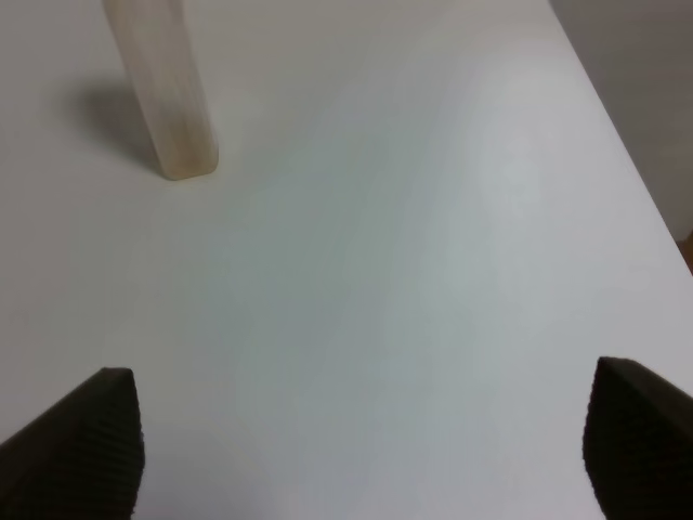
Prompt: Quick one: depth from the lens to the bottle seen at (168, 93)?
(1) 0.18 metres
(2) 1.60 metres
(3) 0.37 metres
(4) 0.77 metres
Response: (3)

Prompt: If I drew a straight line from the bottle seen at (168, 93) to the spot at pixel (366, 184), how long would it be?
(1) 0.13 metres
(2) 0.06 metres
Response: (1)

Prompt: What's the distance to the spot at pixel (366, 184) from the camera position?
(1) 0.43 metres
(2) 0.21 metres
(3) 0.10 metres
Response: (1)

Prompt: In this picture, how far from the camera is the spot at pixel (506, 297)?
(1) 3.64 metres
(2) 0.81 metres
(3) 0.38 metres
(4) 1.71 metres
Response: (3)

